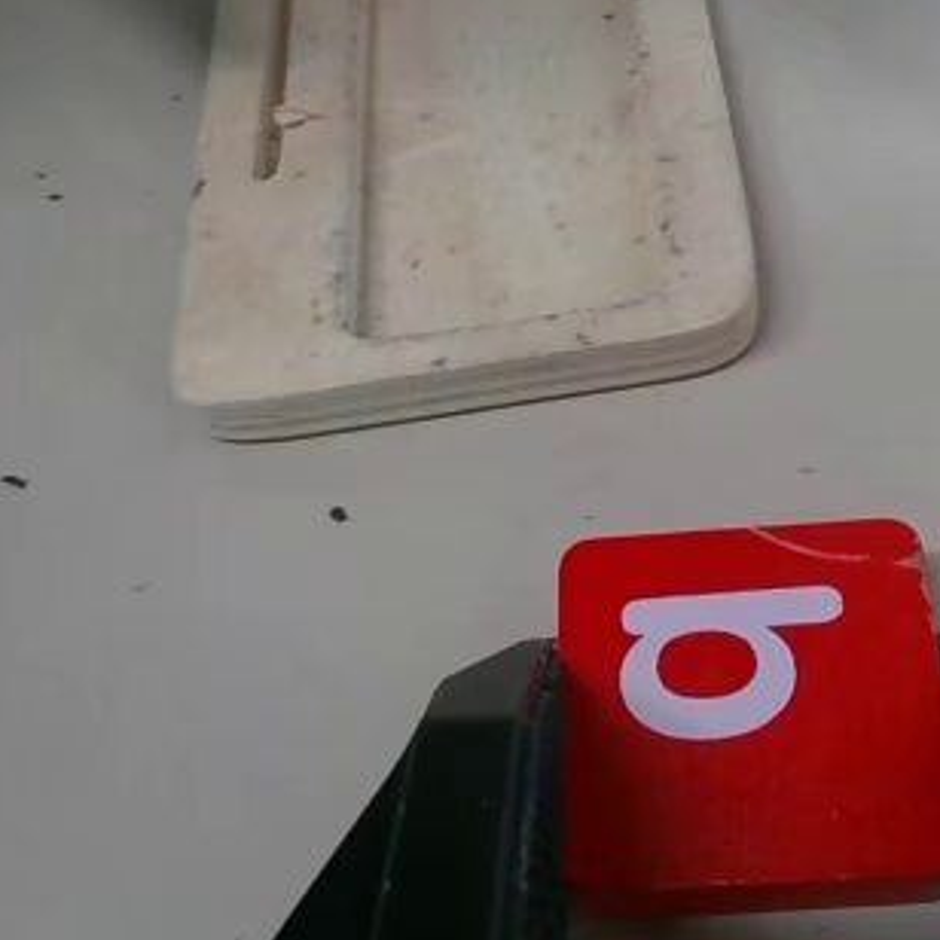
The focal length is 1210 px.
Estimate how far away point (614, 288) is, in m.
0.126
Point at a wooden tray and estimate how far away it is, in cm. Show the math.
Pixel: (471, 160)
Endpoints: (202, 131), (737, 131)
Size in the image = 737 - 202 = 535 px
Physical size: about 6.4 cm
Distance from the camera = focal length * physical size / size in the image = 1210 * 6.4 / 535 = 14.5 cm
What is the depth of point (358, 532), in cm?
11.7
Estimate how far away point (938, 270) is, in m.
0.122
